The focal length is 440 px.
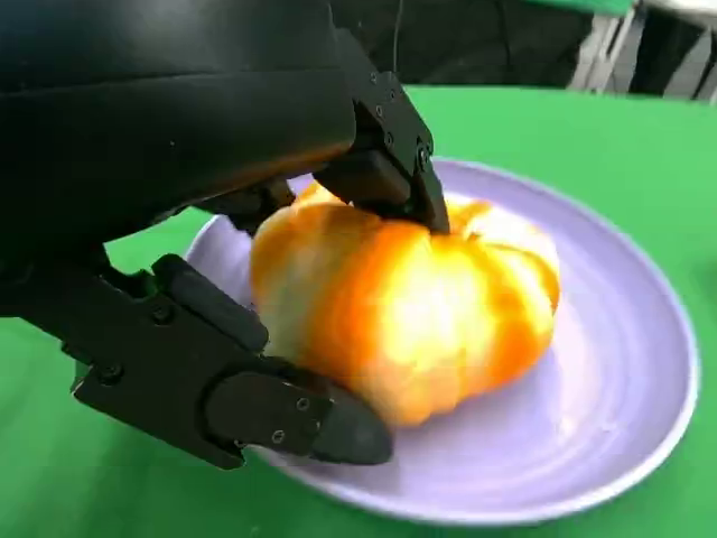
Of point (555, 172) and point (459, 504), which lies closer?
point (459, 504)

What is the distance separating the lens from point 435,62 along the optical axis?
84.5 centimetres

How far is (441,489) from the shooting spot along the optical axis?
0.13 metres

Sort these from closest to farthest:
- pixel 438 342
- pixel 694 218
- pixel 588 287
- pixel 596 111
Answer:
pixel 438 342, pixel 588 287, pixel 694 218, pixel 596 111

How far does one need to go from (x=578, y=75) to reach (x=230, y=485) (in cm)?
99.5

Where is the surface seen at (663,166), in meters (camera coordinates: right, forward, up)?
(0.229, 0.334, 0.080)

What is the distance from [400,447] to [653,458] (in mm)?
72

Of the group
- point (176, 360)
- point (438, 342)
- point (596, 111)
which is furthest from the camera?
point (596, 111)

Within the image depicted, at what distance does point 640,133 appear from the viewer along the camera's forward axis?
38.4cm

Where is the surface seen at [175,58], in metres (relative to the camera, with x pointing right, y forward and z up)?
(-0.026, 0.061, 0.030)

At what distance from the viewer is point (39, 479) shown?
0.13 meters

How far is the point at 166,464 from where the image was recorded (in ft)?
0.44

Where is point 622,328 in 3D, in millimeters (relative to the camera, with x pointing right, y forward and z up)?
(106, 181, -24)

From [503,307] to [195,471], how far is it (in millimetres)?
106

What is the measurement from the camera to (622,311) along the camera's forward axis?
187mm

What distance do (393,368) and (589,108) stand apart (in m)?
0.43

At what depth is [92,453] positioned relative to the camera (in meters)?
0.14

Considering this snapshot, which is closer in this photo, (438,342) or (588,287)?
(438,342)

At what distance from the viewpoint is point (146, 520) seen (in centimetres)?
12.2

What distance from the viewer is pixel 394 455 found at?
0.454 ft

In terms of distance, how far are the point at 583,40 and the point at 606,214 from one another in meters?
0.75

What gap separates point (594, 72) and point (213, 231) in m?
0.95

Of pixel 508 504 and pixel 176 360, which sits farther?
pixel 508 504
